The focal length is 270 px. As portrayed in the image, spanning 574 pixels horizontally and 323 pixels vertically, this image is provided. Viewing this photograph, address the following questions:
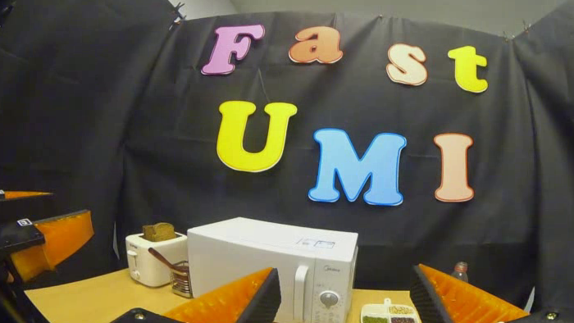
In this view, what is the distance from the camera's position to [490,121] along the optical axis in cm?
77.9

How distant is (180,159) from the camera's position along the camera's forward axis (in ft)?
3.444

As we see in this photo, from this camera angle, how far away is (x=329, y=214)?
2.954 feet

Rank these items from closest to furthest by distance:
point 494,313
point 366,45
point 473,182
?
point 494,313 < point 473,182 < point 366,45

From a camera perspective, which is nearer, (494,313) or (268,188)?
(494,313)

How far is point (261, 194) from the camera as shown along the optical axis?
966 mm

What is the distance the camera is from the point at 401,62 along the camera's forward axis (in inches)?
36.42

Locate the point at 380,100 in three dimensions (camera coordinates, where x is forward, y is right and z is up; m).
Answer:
(0.917, 0.344, 0.266)

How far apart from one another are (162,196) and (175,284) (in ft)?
1.666

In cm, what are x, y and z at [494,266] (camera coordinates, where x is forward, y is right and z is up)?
(67.4, 74.8, -46.1)

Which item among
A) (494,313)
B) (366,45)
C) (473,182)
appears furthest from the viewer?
(366,45)

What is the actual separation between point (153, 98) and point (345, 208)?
3.397 ft

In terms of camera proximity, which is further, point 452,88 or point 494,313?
point 452,88

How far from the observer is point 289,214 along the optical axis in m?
0.932

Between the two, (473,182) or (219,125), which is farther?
(219,125)

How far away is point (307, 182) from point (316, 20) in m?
0.848

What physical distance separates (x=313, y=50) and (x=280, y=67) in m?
0.164

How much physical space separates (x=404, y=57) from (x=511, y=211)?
2.715 feet

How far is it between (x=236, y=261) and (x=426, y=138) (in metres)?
0.782

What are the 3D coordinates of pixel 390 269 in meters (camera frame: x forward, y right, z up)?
(0.811, 0.354, -0.446)

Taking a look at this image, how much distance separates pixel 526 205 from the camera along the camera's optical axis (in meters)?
0.659

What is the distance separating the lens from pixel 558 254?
0.440 meters

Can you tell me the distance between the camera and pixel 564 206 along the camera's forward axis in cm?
47.3
